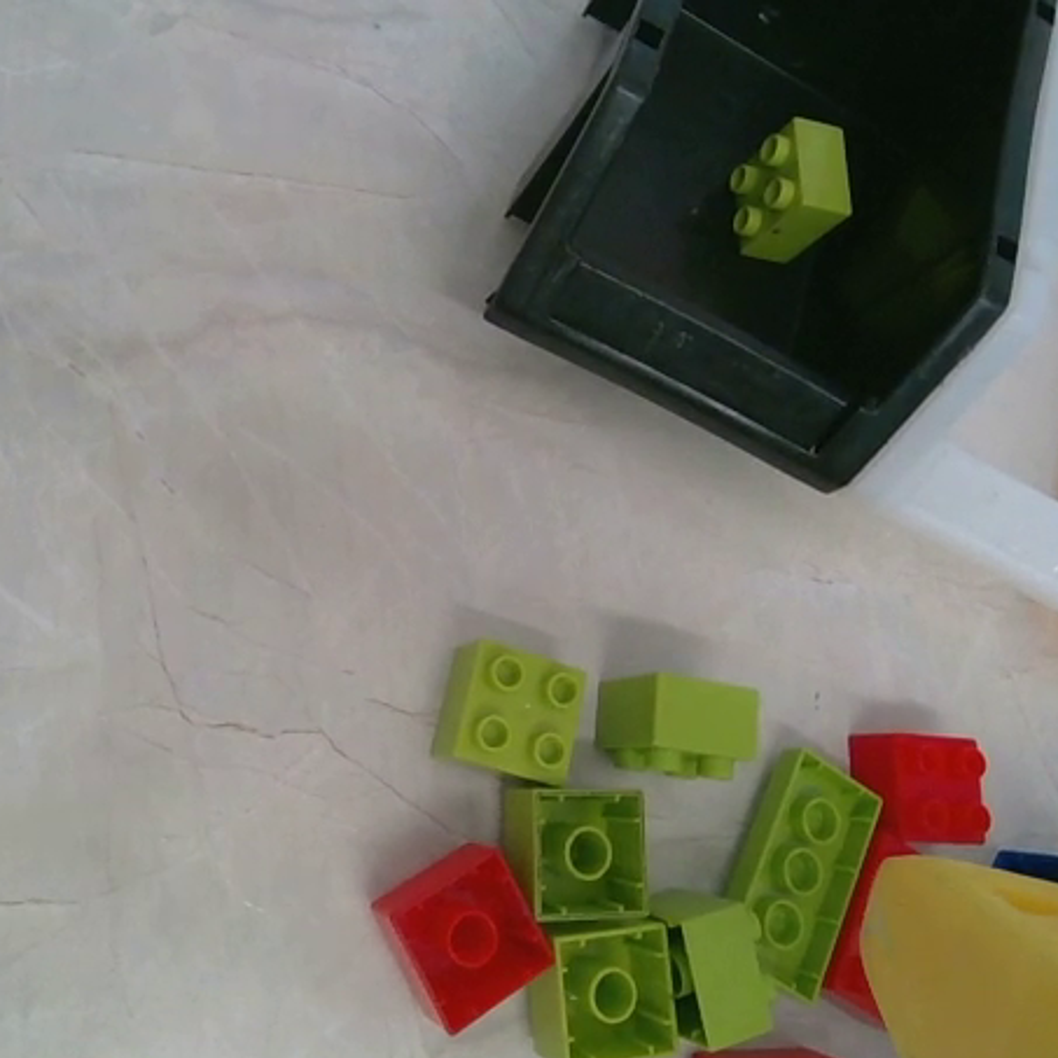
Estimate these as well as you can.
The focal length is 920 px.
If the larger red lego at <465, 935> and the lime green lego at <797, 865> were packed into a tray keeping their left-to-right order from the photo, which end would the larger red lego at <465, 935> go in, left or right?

left

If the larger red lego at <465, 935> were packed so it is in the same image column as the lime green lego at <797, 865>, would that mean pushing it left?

no

